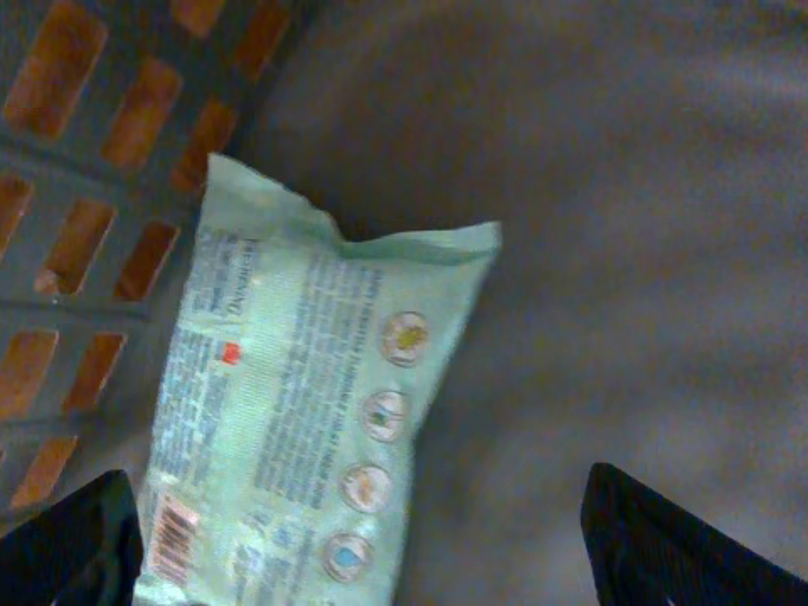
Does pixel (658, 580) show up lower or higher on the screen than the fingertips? lower
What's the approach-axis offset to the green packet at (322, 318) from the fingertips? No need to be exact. 6 centimeters
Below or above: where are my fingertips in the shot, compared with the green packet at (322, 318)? below
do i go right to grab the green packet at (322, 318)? nope
